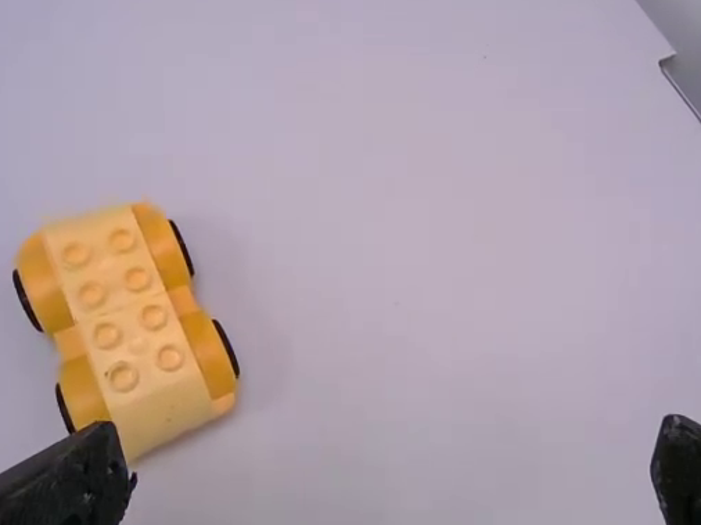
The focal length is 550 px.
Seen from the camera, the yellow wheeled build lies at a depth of 19.0 cm.
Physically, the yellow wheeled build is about 8.7 cm in length.
